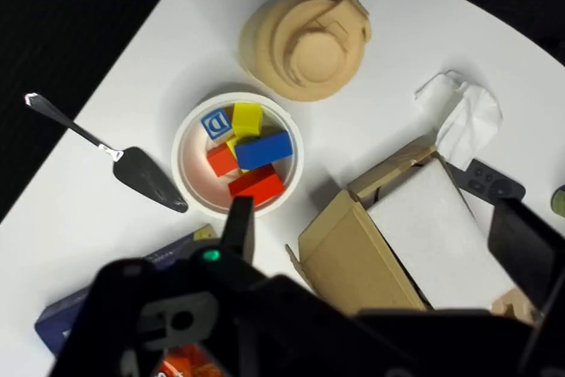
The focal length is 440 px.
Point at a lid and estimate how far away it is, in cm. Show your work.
Pixel: (320, 38)
Edges: (284, 81), (358, 2)
Size in the image = √((358 − 284)² + (81 − 2)²) = 108 px
Actual size ≈ 7.9 cm
Depth = focal length × actual size ÷ size in the image = 440 × 7.9 ÷ 108 = 32.2 cm
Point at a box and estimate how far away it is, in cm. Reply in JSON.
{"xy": [55, 321], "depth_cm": 54.3}
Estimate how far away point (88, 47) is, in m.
1.210
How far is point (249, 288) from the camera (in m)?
0.095
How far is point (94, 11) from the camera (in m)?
1.190
